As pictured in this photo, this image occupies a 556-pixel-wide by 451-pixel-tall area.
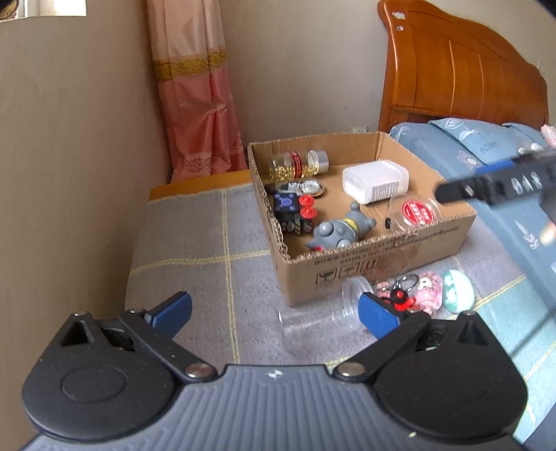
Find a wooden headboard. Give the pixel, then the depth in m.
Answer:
[459, 76], 0.835 m

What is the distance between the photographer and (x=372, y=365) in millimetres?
60

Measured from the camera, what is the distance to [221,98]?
697 mm

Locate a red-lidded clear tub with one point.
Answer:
[417, 212]

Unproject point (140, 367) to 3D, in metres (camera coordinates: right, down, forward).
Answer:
(-0.036, 0.036, 0.056)

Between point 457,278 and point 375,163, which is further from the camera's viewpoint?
point 375,163

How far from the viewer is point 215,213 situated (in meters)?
0.37

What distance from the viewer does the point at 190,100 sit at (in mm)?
659

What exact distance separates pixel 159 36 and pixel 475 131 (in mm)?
1176

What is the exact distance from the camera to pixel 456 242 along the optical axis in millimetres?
271

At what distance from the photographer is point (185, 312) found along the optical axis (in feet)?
0.40

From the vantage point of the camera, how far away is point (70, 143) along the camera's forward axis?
25.4 centimetres

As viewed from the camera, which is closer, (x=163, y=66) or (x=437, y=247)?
(x=437, y=247)

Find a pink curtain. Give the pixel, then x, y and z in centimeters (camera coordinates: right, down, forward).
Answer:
(198, 104), at (-22.8, -38.0, 67.6)

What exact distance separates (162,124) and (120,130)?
1.169ft

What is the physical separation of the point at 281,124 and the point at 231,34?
1.524 feet

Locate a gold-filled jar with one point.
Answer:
(299,163)

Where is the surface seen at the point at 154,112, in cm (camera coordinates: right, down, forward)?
(-36.2, -36.2, 65.6)

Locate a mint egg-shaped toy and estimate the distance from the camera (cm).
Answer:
[457,291], 23.7 cm

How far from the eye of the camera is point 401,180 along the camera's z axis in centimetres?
33.4

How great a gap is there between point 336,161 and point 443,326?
15.61 inches

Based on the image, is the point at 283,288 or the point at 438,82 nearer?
the point at 283,288

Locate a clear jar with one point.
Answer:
(323, 316)
